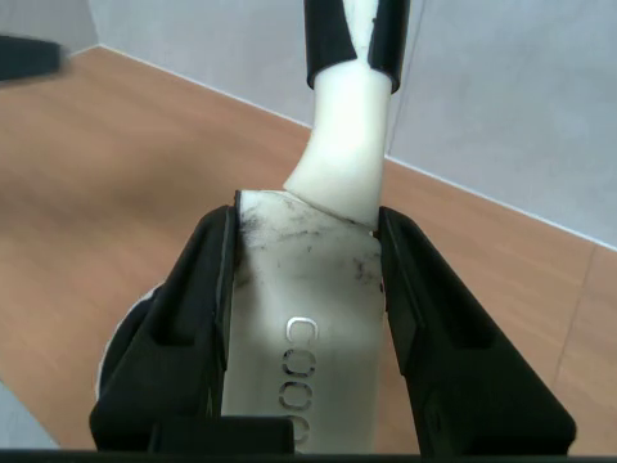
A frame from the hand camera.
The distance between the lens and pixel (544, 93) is 50.6 centimeters.
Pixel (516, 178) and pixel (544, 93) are 11.8 centimeters apart.
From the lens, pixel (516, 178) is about 58.3 centimeters away.
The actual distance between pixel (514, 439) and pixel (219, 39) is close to 79.1 centimeters.
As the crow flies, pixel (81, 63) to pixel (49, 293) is 64.2 centimeters.
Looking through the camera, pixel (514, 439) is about 6.5 centimeters away.
